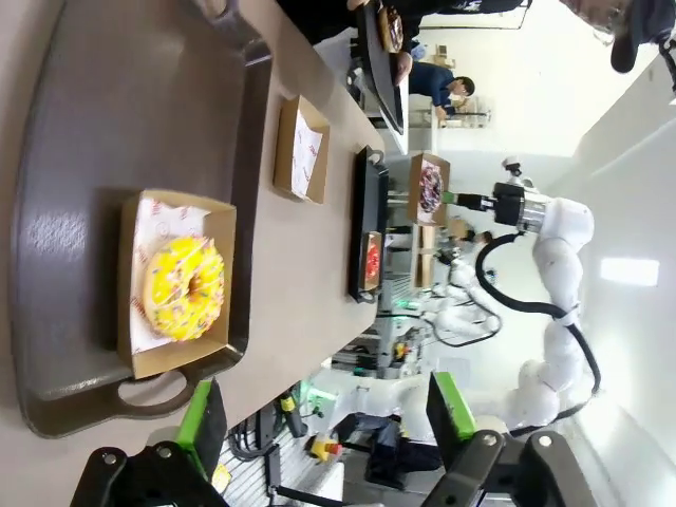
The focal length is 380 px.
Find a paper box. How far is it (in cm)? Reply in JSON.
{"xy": [424, 161], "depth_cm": 71.7}
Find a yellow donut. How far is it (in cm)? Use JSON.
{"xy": [184, 284], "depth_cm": 30.5}
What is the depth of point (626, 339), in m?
2.230
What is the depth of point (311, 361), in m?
0.710
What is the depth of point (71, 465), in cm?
22.1
